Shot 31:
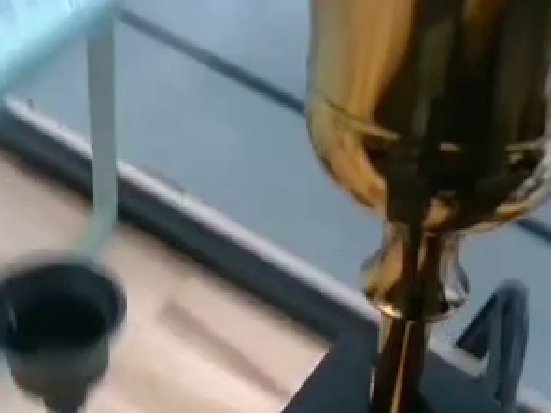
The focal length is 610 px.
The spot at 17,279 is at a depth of 15.2 centimeters.
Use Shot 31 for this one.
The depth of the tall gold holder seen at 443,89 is 6.8 centimeters.
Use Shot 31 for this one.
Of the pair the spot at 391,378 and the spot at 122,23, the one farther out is the spot at 122,23.
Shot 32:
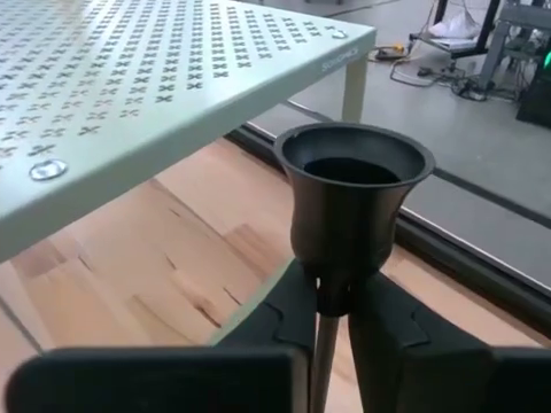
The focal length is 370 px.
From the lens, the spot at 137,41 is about 20.8 centimeters away.
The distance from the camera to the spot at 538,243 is 143.5 centimeters.
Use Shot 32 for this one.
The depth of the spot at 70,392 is 3.6 centimeters.
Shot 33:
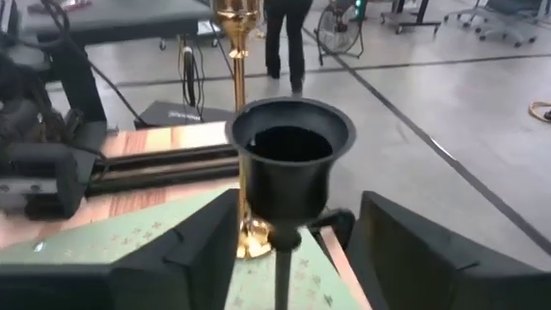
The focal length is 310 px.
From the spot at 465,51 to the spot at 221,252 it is 414.4 centimeters.
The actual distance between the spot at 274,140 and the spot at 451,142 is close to 231.4 centimeters.
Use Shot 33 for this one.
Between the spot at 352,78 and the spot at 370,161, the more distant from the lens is the spot at 352,78.
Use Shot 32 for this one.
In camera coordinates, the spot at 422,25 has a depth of 343.2 centimeters.
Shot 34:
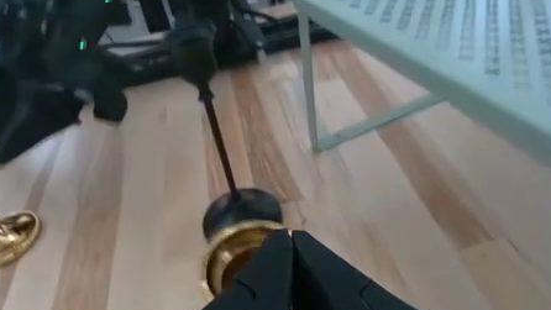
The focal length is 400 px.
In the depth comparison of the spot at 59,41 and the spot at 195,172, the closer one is the spot at 59,41.
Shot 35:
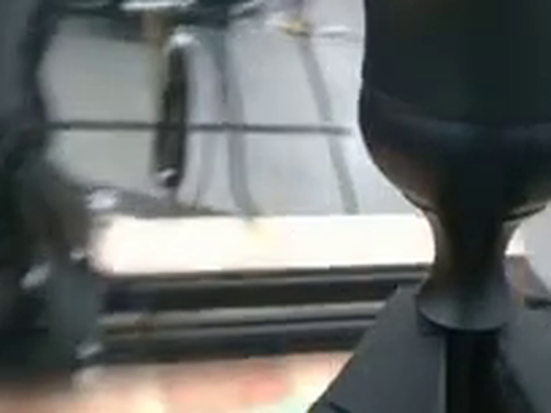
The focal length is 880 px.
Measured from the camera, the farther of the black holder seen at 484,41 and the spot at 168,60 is the spot at 168,60.
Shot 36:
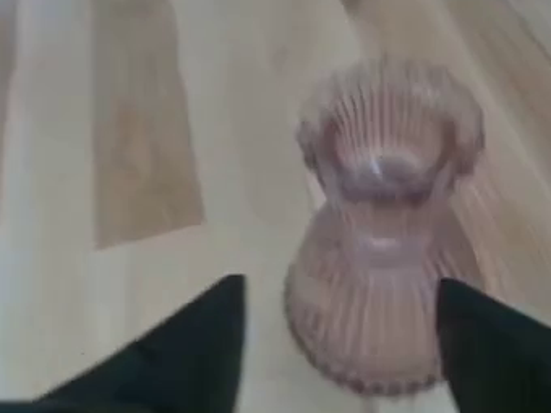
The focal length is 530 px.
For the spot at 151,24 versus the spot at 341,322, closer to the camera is the spot at 341,322.
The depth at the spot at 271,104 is 24.0 centimeters.
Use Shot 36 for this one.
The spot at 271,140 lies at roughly 22.9 centimeters from the camera.
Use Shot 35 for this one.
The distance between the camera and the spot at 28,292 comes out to 52.8 centimeters.
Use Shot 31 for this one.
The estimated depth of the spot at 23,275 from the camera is 15.3 centimeters.
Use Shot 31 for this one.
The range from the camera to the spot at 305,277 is 37.7 centimeters.
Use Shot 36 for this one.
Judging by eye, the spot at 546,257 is 18.0 centimeters from the camera.
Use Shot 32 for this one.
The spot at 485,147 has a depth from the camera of 197.6 centimeters.
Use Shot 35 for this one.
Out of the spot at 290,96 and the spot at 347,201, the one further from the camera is the spot at 290,96.
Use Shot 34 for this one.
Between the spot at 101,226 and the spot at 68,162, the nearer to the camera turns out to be the spot at 101,226.
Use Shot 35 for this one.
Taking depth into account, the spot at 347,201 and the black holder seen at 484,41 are 250.9 centimeters apart.
